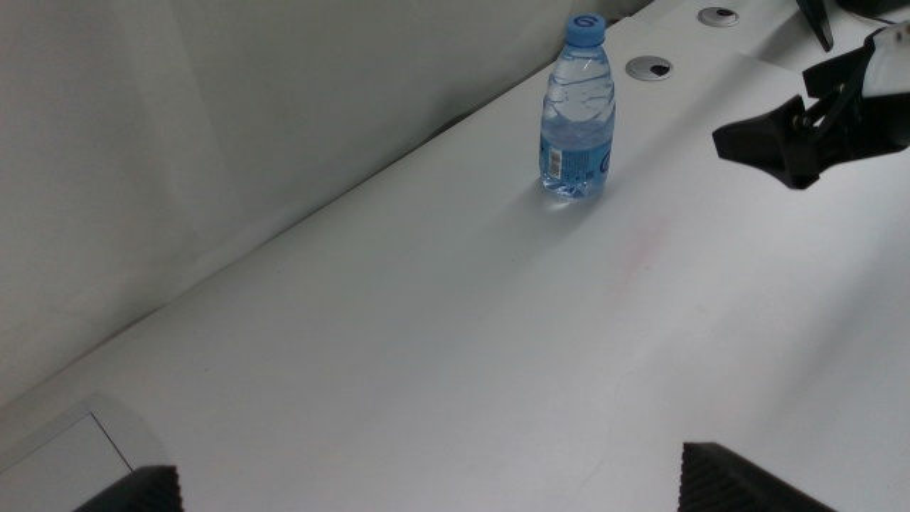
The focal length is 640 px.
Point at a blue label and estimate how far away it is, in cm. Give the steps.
Position in the image: (579, 165)
Endpoints: (539, 159), (607, 165)
Size in pixels = sqrt((607 - 539)^2 + (165 - 159)^2) = 68 px
Physical size ≈ 6.0 cm
Distance = focal length * physical size / size in pixels = 640 * 6.0 / 68 = 56.5 cm
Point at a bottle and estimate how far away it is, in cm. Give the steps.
Position in the image: (579, 104)
Endpoints: (544, 103), (615, 108)
Size in pixels = sqrt((615 - 544)^2 + (108 - 103)^2) = 71 px
Physical size ≈ 5.8 cm
Distance = focal length * physical size / size in pixels = 640 * 5.8 / 71 = 52.3 cm
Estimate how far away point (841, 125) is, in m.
0.342
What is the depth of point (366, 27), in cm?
54.7
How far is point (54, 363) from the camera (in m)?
0.488
